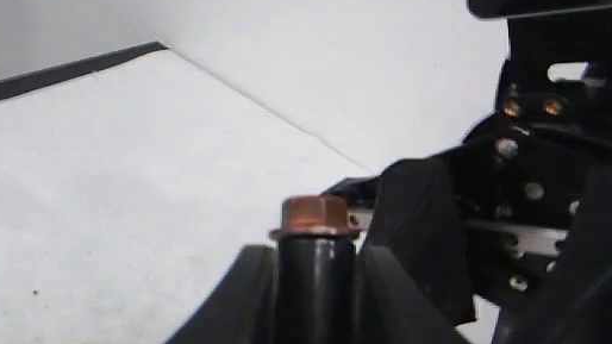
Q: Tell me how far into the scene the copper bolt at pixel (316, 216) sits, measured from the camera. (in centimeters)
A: 11.5
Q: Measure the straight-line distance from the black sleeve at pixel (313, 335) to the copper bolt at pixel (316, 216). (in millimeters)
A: 22
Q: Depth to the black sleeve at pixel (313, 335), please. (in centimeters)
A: 10.9
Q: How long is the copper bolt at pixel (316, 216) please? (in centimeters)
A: 1.4
